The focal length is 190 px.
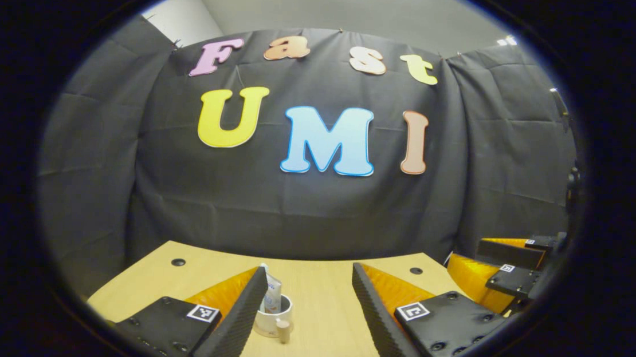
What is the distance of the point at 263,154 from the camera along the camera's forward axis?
76.6 cm

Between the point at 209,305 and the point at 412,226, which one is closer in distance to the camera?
the point at 209,305

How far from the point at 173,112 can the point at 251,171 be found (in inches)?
22.97

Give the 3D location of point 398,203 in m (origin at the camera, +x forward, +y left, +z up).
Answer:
(0.790, -0.376, -0.128)

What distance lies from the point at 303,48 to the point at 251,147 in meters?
0.690

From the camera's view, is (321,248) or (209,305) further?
(321,248)

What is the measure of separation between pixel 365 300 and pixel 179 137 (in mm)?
978

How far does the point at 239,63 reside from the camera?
70.6 cm

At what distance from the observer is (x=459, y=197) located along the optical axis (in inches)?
31.57

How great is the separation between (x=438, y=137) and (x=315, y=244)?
2.910ft

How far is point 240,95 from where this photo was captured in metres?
0.728

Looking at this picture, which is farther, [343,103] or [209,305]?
[343,103]

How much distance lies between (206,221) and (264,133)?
21.68 inches

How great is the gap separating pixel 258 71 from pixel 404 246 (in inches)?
48.81

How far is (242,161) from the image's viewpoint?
29.66 inches

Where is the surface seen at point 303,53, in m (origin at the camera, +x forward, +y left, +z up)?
(0.759, 0.065, 0.759)

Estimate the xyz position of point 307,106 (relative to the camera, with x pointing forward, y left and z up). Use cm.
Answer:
(77.6, 4.5, 37.2)

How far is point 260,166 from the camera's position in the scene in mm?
768

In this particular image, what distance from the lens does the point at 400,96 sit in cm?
78.9

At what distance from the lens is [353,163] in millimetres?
790

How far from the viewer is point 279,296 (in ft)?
0.980
